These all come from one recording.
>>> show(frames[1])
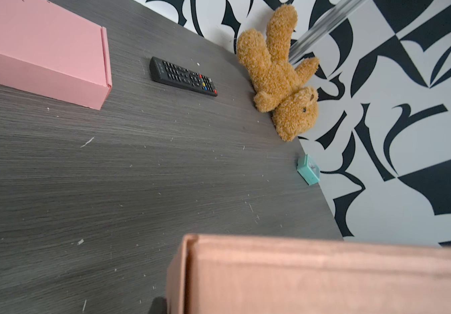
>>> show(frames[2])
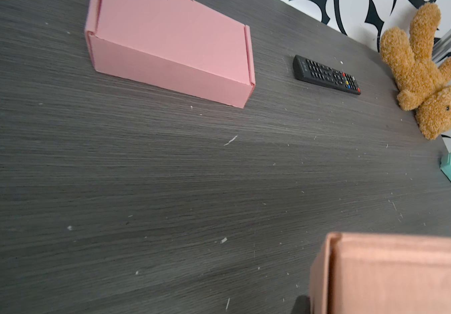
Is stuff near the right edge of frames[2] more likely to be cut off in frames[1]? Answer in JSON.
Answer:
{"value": "no"}
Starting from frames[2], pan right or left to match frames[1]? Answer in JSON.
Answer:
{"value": "right"}
